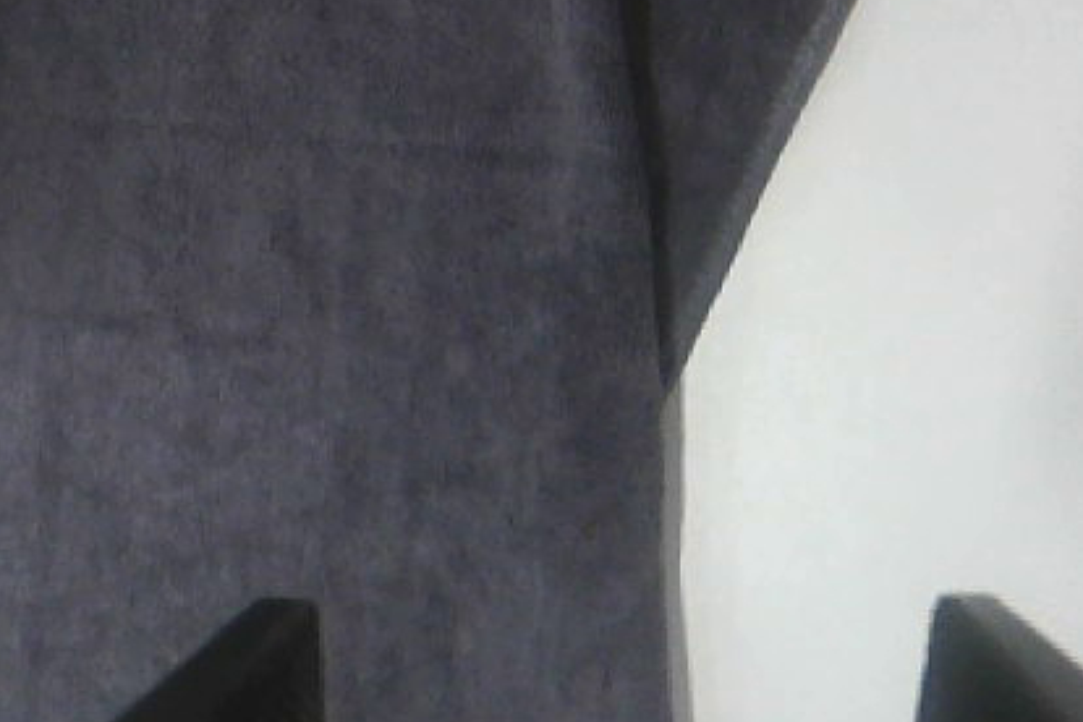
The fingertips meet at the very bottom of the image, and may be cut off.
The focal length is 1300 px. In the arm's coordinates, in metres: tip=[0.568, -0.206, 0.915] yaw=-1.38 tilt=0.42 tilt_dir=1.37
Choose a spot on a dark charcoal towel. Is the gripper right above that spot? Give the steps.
Dark charcoal towel: pixel (312, 129)
Spot straight below the gripper: (915, 338)
Gap right in the image ≈ -0.155 m
Gap up in the image ≈ 0.041 m
Image right, in the arm's axes = (cos(yaw), sin(yaw)) = (cos(-1.38), sin(-1.38)) = (0.190, -0.982)
Image up, in the arm's axes = (-sin(yaw), cos(yaw)) = (0.982, 0.190)
Move = gap right · image right + gap up · image up = -0.155 · (0.190, -0.982) + 0.041 · (0.982, 0.190) = (0.011, 0.160) m
New position = tip + move = (0.568, -0.206) + (0.011, 0.160) = (0.579, -0.046) m
Distance to move = √(0.011² + 0.160²) = 0.160 m
Lined up (within 0.02 m)? 0.160 ≥ 0.02, so no
